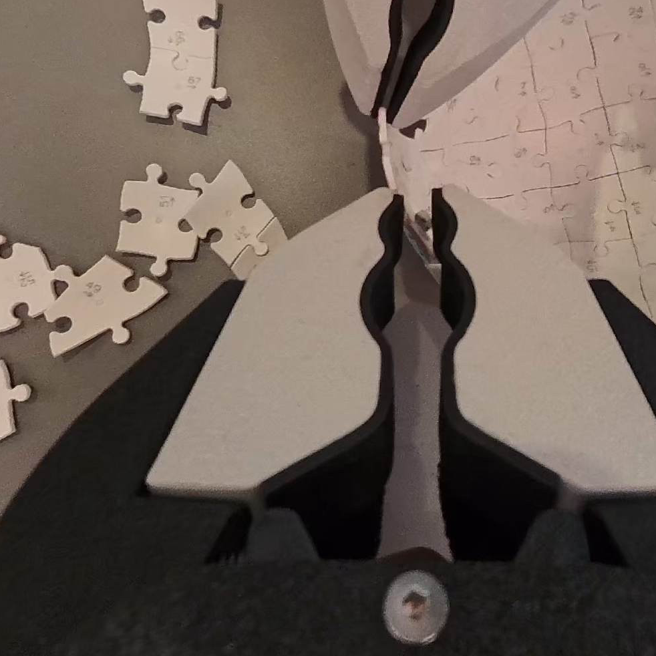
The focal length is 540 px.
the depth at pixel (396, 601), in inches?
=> 2.2 in.
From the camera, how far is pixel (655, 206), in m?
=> 0.182 m.
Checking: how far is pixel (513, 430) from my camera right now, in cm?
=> 6.9 cm.
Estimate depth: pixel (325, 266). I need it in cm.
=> 9.9 cm.
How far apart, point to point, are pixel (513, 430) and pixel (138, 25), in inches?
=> 8.7 in.
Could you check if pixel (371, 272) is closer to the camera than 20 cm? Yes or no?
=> Yes.
